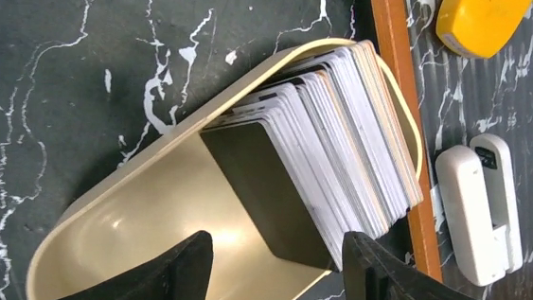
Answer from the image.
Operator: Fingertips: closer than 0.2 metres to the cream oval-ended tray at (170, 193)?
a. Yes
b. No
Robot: a.
